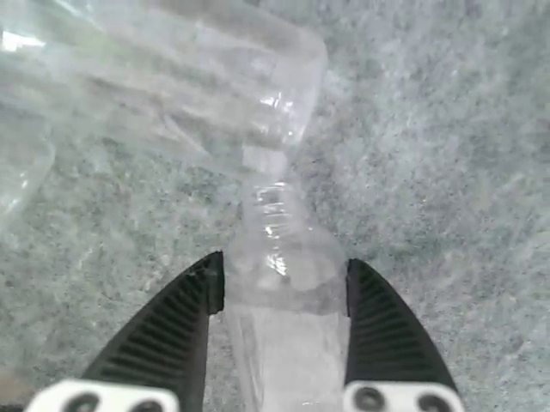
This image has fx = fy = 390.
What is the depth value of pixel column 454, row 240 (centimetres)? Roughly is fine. ~15 cm.
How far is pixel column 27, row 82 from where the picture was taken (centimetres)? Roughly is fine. ~12 cm.
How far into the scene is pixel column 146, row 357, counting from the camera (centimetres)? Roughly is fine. ~9 cm.
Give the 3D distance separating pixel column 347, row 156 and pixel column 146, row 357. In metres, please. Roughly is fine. ~0.09 m.
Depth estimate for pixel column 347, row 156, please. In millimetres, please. ~136 mm.
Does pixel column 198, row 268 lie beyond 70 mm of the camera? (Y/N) Y.
